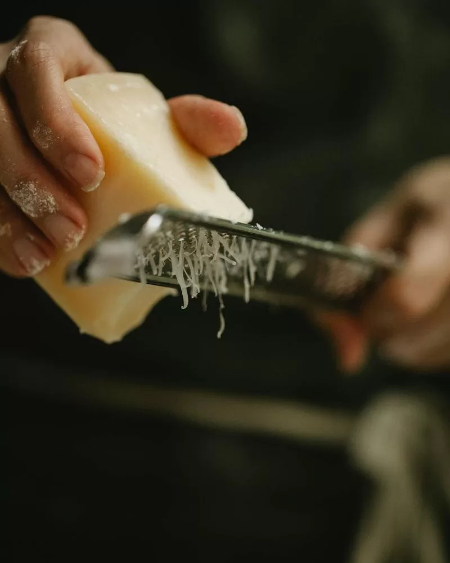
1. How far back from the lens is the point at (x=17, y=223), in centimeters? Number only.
33.7
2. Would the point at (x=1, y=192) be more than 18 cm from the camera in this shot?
yes
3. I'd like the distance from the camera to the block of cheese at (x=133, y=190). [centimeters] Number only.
33.1
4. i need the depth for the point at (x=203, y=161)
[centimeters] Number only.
36.1
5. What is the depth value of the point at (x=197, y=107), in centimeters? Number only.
35.5
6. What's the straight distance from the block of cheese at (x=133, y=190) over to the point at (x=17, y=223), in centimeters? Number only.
4.6
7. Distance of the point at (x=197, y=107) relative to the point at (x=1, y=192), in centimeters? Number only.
8.3
